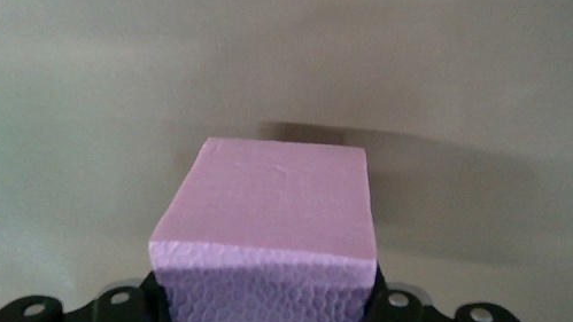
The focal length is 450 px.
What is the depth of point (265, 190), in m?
0.139
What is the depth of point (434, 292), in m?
0.227
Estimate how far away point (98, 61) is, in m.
0.196
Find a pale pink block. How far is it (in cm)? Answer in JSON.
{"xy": [263, 244], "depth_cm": 11.7}
